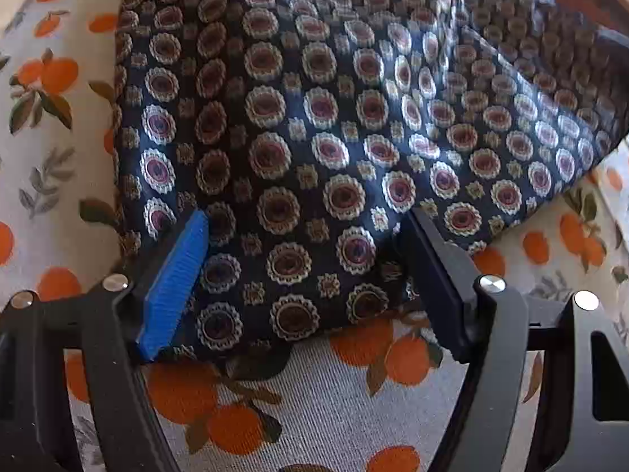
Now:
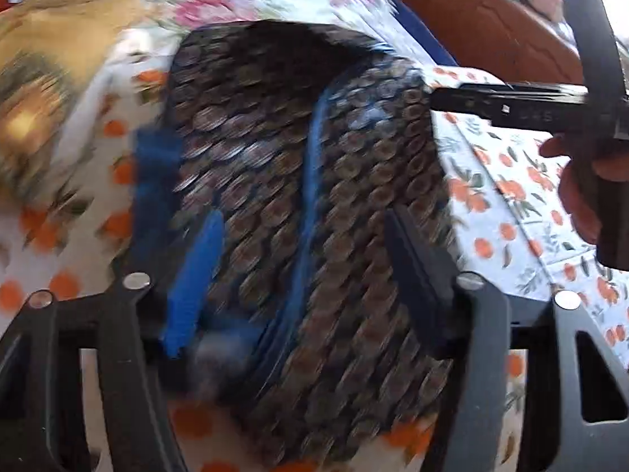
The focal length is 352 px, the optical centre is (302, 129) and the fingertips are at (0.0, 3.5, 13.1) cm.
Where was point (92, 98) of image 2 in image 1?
out of view
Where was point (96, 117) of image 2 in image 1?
out of view
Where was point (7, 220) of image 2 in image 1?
out of view
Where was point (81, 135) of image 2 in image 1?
[16, 3]
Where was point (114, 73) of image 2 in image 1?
out of view
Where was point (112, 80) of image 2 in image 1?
out of view
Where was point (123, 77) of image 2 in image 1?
out of view
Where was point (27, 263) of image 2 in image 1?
out of view
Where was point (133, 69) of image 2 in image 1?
out of view
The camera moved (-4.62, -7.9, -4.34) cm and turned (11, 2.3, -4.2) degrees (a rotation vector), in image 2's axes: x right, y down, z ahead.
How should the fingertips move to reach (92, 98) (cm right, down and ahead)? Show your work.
In image 1: out of view, so can't triangulate
Depth ≈ 26.2 cm
Right of the camera ≈ -18.0 cm
Down from the camera ≈ -2.7 cm
From the fingertips = (right, down, depth) - fingertips = (-18.0, -2.7, 26.2) - (0.0, 3.5, 13.1) = (-18.0, -6.2, 13.1) cm
Between the fingers? no
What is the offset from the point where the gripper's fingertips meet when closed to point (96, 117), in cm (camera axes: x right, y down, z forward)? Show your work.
In image 1: out of view, so can't triangulate
Depth ≈ 26.2 cm
Right of the camera ≈ -17.5 cm
Down from the camera ≈ -1.0 cm
From the fingertips = (right, down, depth) - fingertips = (-17.5, -1.0, 26.2) - (0.0, 3.5, 13.1) = (-17.5, -4.5, 13.1) cm
Between the fingers? no
